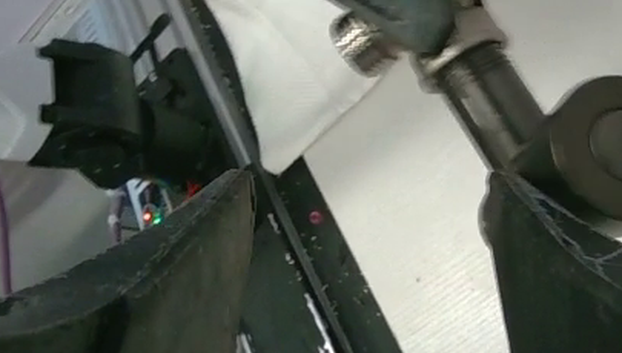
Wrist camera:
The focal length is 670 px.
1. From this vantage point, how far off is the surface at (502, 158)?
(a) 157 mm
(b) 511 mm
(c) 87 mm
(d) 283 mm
(a)
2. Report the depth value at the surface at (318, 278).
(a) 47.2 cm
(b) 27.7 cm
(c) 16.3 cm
(a)
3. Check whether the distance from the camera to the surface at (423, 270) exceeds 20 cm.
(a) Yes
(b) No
(a)
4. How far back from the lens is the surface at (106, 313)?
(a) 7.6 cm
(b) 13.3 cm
(a)
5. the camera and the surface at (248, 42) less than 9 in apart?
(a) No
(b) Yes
(a)
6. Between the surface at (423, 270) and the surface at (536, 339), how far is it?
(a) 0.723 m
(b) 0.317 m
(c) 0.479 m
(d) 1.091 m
(b)
